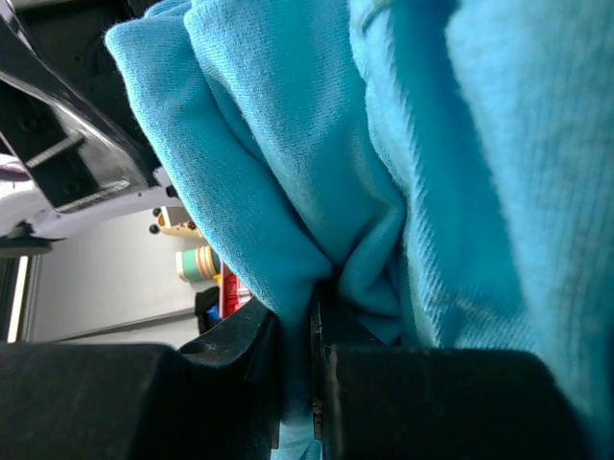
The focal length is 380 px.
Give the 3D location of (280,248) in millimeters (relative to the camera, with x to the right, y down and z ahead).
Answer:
(-9, 5, 101)

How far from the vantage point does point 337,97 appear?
92 millimetres

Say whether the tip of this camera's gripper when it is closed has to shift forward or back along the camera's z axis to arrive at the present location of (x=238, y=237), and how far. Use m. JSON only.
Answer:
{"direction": "back", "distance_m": 0.052}

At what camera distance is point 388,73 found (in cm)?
7.9

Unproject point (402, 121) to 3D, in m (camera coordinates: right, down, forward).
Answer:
(0.019, -0.023, 0.081)

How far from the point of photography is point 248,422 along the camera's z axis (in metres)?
0.063

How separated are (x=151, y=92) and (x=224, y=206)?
33 millimetres

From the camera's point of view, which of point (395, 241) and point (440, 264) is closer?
point (440, 264)

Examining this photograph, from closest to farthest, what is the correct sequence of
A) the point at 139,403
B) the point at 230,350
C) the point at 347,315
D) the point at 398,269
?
the point at 139,403 < the point at 230,350 < the point at 347,315 < the point at 398,269

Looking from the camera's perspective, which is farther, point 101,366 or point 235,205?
point 235,205

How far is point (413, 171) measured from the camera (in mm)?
83

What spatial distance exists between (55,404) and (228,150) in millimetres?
74

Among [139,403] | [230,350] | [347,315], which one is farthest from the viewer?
[347,315]

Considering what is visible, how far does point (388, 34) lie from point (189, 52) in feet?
0.164

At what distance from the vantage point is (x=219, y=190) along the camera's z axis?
3.74 inches

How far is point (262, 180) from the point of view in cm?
9.9

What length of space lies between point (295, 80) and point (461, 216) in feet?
0.164

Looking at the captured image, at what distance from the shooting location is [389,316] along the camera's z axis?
119 millimetres

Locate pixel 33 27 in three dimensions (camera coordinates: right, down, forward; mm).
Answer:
(-128, -91, 169)

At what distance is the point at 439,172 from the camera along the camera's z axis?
0.269 feet

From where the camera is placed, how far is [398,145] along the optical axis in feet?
0.279

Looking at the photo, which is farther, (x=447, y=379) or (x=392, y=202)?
(x=392, y=202)

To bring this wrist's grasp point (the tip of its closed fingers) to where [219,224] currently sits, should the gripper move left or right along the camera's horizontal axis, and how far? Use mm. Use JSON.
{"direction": "left", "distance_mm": 19}

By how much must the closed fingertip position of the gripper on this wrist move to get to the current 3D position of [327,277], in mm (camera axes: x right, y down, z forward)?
(9, -4, -36)

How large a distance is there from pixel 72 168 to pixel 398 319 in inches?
6.05

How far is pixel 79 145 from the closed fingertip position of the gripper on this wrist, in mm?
104
